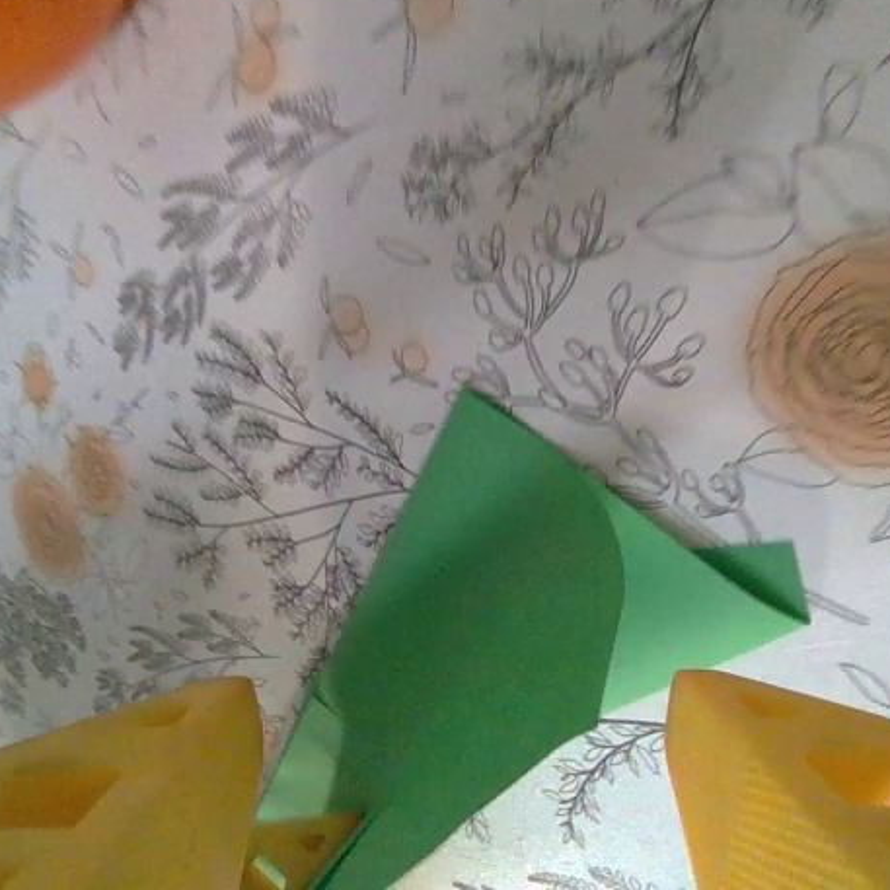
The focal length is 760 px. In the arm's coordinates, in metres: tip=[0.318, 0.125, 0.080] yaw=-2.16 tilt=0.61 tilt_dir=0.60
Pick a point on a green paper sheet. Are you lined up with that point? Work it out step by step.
Green paper sheet: pixel (524, 606)
Spot straight below the gripper: (647, 540)
Gap right in the picture ≈ -0.026 m
Gap up in the picture ≈ -0.020 m
Picture right, in the arm's axes = (cos(yaw), sin(yaw)) = (cos(-2.16), sin(-2.16)) = (-0.556, -0.831)
Picture up, in the arm's axes = (-sin(yaw), cos(yaw)) = (0.831, -0.556)
Move = gap right · picture right + gap up · picture up = -0.026 · (-0.556, -0.831) + (-0.020) · (0.831, -0.556) = (-0.002, 0.033) m
Goal = tip + move = (0.318, 0.125) + (-0.002, 0.033) = (0.316, 0.158) m
Length of the move = √((-0.002)² + 0.033²) = 0.033 m
Lined up (within 0.02 m)? 0.033 ≥ 0.02, so no
